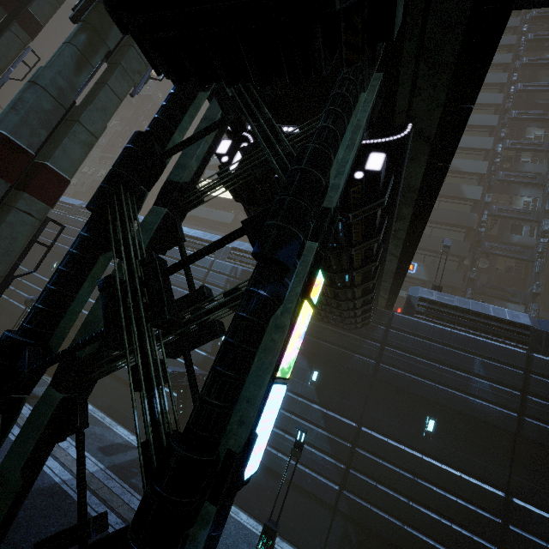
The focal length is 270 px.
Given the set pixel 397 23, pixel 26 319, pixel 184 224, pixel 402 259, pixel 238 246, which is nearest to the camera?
pixel 397 23

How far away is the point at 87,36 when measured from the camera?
8.65 meters

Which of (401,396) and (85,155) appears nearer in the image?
(85,155)

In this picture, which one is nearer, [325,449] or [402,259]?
[402,259]

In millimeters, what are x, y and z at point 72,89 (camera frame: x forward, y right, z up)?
(8633, -6353, 5814)

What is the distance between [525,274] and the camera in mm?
26031

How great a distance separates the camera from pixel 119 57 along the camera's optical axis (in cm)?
982

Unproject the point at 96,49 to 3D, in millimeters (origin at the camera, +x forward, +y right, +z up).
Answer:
(8961, -5811, 7351)

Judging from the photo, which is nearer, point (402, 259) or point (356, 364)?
point (402, 259)

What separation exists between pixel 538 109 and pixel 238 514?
47206mm

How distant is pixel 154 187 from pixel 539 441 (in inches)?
2442

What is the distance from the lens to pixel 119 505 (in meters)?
10.7

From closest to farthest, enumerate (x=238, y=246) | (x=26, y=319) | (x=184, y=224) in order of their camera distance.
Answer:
(x=26, y=319)
(x=238, y=246)
(x=184, y=224)

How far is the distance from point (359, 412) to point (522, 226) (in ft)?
85.3

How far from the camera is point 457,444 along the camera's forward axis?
40.1 ft

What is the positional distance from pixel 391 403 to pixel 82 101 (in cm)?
1790

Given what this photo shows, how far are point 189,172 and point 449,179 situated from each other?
3040 centimetres

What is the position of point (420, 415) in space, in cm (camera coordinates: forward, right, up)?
(1298, 692, -667)

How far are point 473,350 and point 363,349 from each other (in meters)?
5.02

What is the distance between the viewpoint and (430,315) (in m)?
14.9

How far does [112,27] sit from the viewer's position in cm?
917

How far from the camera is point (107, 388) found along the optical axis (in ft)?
60.1

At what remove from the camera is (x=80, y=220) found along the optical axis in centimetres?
2541
